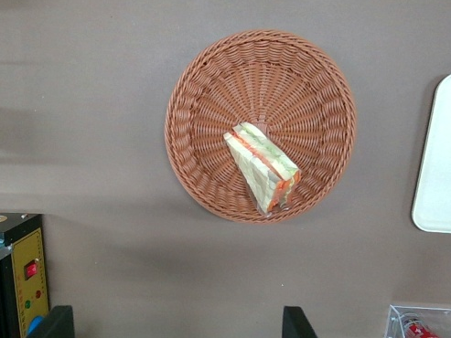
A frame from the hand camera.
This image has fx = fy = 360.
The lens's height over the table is 61.0cm.
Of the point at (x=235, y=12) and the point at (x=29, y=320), the point at (x=235, y=12) is lower.
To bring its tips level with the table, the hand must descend 46.2cm.
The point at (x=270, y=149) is 8.1cm above the table.
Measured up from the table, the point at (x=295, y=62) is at 2.2cm.
